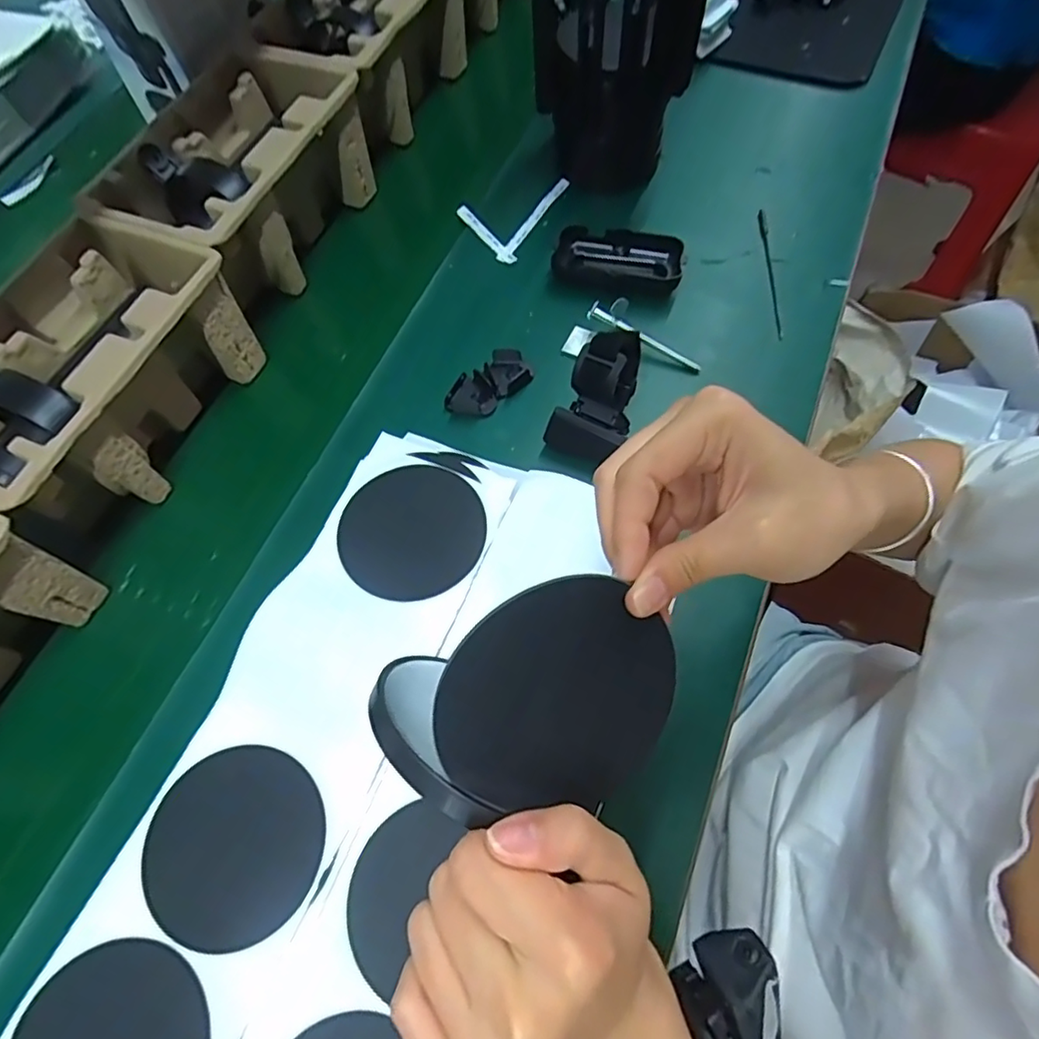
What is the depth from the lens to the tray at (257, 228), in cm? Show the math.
Opposite edges: (79, 208), (356, 76)
Physical size across the view ≈ 27.9 cm
Size in the image = √((356 - 79)² + (208 - 76)²) = 307 px
Focal length ≈ 590 px
Distance from the camera = focal length · physical size / size in the image = 590 · 27.9 / 307 = 53.6 cm
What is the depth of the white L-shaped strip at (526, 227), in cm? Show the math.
Opposite edges: (456, 214), (569, 184)
Physical size across the view ≈ 11.3 cm
Size in the image = √((569 - 456)² + (214 - 184)²) = 117 px
Distance from the camera = focal length · physical size / size in the image = 590 · 11.3 / 117 = 57.0 cm
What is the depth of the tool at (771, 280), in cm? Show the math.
Opposite edges: (759, 209), (781, 339)
Physical size across the view ≈ 11.4 cm
Size in the image = √((781 - 759)² + (339 - 209)²) = 132 px
Distance from the camera = focal length · physical size / size in the image = 590 · 11.4 / 132 = 51.0 cm
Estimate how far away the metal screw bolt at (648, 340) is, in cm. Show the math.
Opposite edges: (589, 308), (700, 366)
Physical size across the view ≈ 10.1 cm
Size in the image = √((700 - 589)² + (366 - 308)²) = 125 px
Distance from the camera = focal length · physical size / size in the image = 590 · 10.1 / 125 = 47.7 cm
